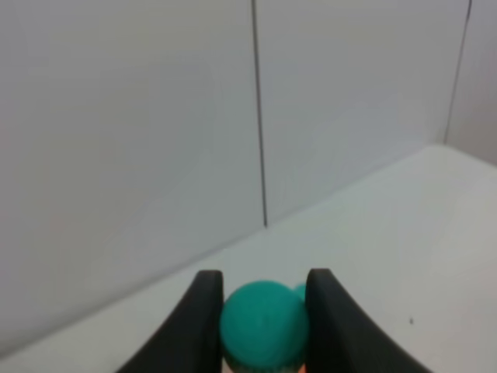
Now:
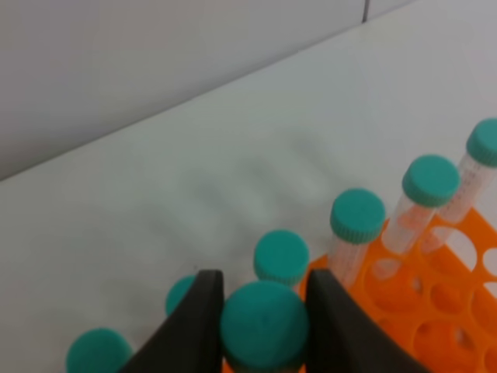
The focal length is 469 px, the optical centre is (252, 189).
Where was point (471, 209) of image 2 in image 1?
hidden
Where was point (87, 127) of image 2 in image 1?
[68, 303]
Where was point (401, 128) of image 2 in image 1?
hidden
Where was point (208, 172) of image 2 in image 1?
[154, 327]
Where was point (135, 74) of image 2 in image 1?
[104, 264]
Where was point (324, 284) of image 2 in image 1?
on the gripper
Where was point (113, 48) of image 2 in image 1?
[90, 249]
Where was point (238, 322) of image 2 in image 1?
moved
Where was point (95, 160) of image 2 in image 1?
[73, 326]
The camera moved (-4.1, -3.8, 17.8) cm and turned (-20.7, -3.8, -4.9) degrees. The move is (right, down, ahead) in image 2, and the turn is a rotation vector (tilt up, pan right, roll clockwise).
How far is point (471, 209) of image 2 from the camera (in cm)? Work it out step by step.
In image 1: hidden, so can't triangulate
Depth by eye ~ 26.0 cm
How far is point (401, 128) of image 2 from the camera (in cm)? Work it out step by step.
In image 1: hidden, so can't triangulate
Depth by eye ~ 37.2 cm
